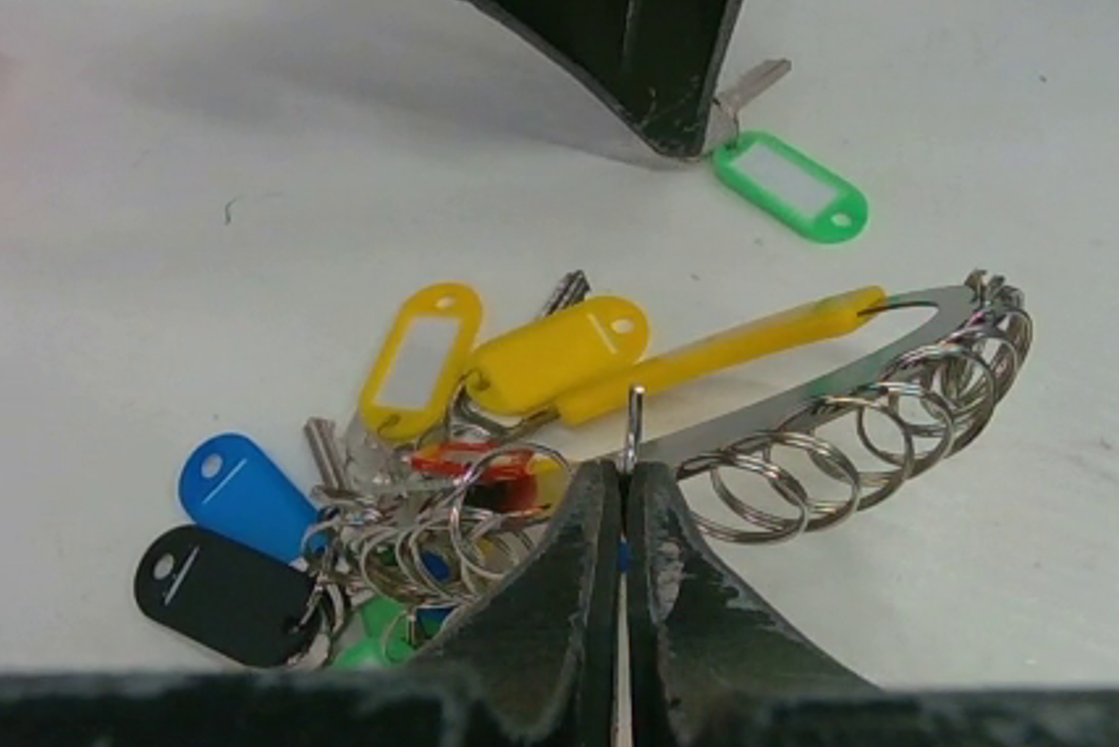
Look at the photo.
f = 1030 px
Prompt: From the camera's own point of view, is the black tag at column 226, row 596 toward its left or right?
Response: Left

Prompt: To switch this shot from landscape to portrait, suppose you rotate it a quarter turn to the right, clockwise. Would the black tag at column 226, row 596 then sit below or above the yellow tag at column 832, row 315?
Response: Above

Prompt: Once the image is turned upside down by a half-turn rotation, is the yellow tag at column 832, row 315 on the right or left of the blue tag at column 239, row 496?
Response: Left

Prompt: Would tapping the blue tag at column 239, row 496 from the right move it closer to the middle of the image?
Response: No

